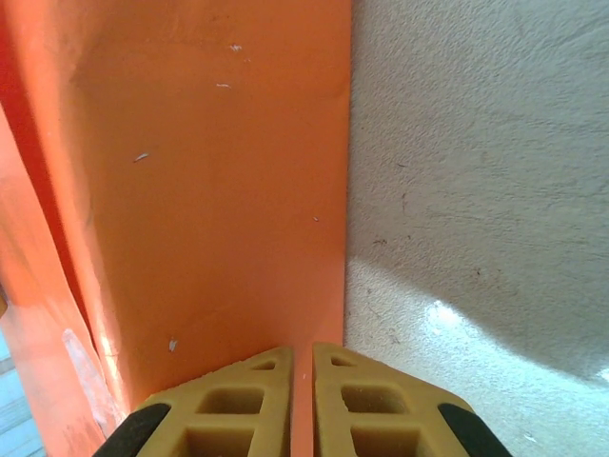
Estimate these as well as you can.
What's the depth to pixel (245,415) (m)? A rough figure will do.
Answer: Roughly 0.06 metres from the viewpoint.
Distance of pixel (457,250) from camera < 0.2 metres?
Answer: yep
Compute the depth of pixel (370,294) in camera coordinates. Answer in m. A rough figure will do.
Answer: 0.11 metres from the camera.
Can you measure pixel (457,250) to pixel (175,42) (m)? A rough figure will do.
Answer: Estimated: 0.08 metres.
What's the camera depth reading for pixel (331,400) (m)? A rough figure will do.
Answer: The camera is 0.07 metres from pixel (331,400).
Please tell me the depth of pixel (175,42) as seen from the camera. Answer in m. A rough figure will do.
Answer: It's 0.06 metres away.
